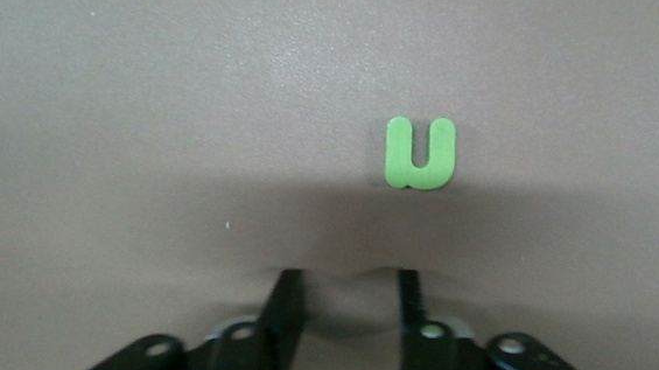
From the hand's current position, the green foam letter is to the right.
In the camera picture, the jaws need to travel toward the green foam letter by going up.
